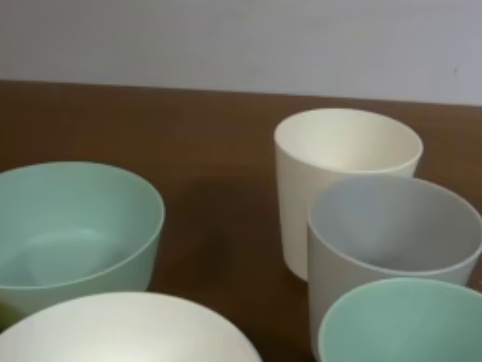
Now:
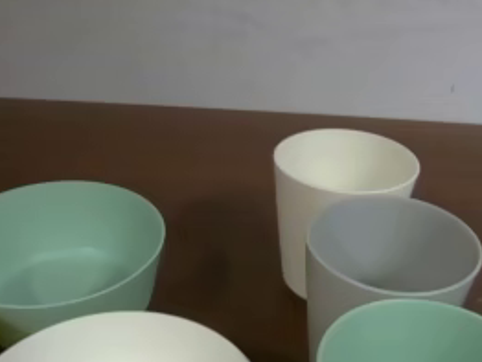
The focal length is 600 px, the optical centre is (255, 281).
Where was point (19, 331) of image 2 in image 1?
[17, 313]
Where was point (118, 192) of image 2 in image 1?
[117, 172]
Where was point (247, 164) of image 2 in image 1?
[247, 146]
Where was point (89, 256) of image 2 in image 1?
[88, 238]
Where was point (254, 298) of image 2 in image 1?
[255, 280]
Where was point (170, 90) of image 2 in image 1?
[169, 72]
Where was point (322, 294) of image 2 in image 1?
[324, 275]
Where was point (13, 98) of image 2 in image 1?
[11, 79]
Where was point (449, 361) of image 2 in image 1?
[452, 341]
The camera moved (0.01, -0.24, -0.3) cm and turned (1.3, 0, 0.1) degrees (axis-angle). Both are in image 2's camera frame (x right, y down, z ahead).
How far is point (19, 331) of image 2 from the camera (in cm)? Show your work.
In image 1: (17, 313)
Lens distortion: small
Without the rotation = (17, 313) rotated by (-1.3, 0, -0.1) degrees = (17, 327)
Disparity in y = 327 - 331 = -4 px, too small to triangulate
Estimated depth ~ 28.2 cm
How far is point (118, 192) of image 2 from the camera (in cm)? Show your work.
In image 1: (117, 172)
Lens distortion: small
Without the rotation = (117, 172) rotated by (-1.3, 0, -0.1) degrees = (117, 186)
Disparity in y = 186 - 192 = -6 px, too small to triangulate
Estimated depth ~ 35.8 cm
